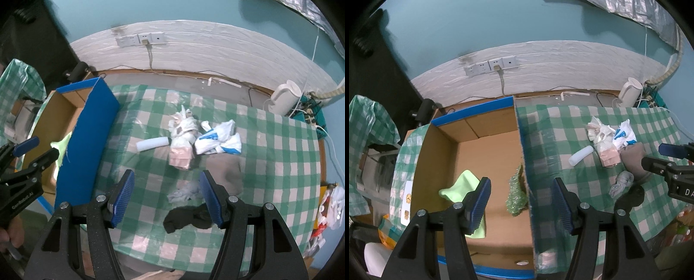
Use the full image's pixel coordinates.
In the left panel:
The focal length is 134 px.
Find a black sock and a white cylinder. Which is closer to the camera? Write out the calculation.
Black sock: pixel (187, 217), depth ≈ 20.8 cm
White cylinder: pixel (153, 144), depth ≈ 28.2 cm
Comparison: 20.8 < 28.2
Answer: black sock
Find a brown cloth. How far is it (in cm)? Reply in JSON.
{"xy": [226, 170], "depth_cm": 26.4}
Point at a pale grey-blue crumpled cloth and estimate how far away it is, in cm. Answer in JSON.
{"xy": [185, 194], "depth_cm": 23.0}
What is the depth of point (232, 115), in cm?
29.0
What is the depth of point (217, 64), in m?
0.687
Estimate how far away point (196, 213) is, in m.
0.214
